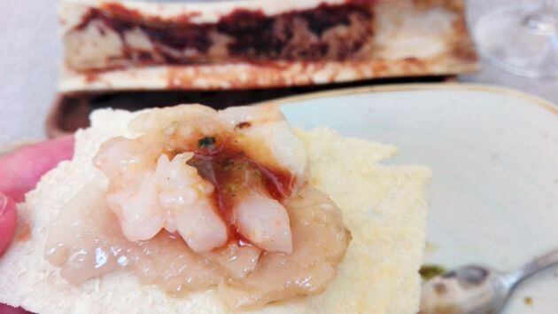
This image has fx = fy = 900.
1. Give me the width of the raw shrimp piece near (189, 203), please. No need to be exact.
0.01 m
